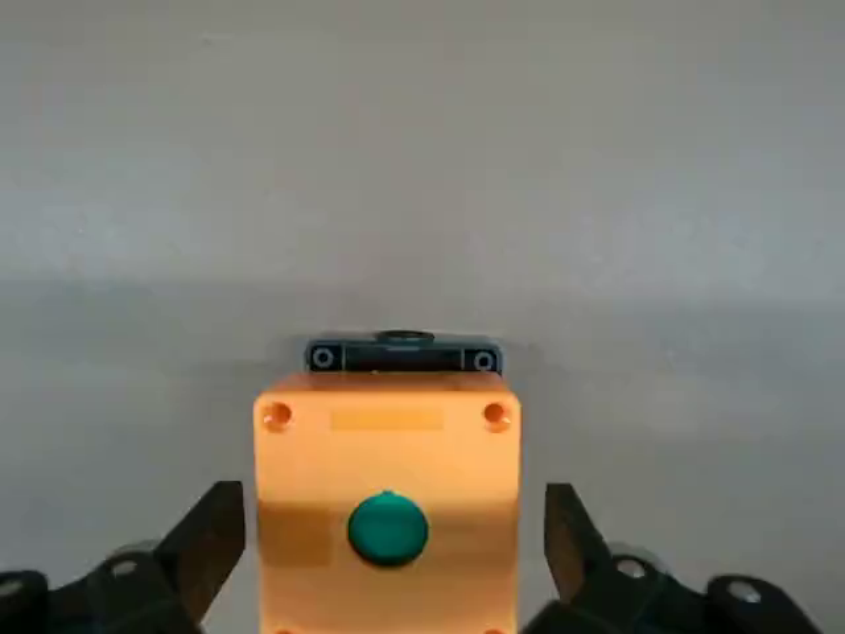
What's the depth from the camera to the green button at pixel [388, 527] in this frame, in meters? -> 0.132 m
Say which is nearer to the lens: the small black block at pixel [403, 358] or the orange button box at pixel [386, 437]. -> the orange button box
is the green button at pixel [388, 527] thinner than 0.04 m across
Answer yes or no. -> yes
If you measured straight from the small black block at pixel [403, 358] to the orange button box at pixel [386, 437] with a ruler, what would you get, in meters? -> 0.052 m
